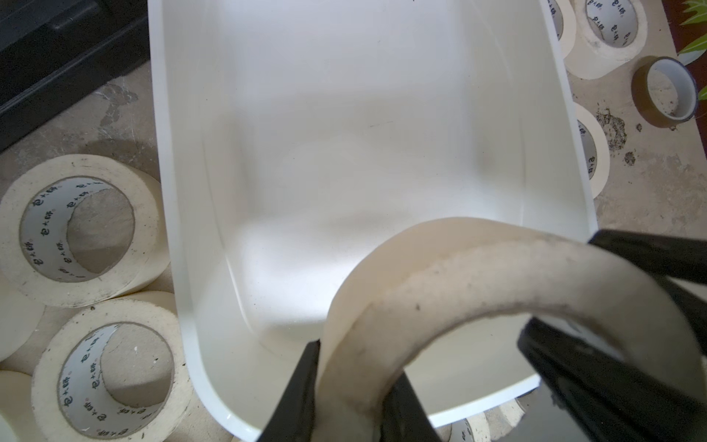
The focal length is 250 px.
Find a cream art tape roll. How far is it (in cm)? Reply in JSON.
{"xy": [595, 143], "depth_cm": 28.8}
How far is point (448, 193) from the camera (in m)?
0.29
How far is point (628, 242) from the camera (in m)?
0.08
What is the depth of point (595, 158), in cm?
28.8
